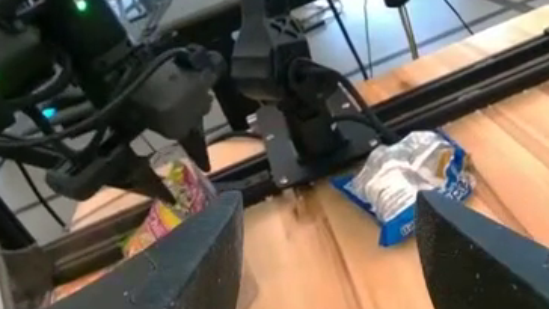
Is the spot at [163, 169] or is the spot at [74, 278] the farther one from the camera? The spot at [74, 278]
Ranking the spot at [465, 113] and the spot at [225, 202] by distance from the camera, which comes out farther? The spot at [465, 113]
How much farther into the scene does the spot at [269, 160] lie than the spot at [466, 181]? 0.139 m
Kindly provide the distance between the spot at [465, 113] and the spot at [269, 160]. 0.235 m
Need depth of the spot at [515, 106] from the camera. 0.536 m
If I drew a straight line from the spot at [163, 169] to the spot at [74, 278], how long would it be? 0.241 m
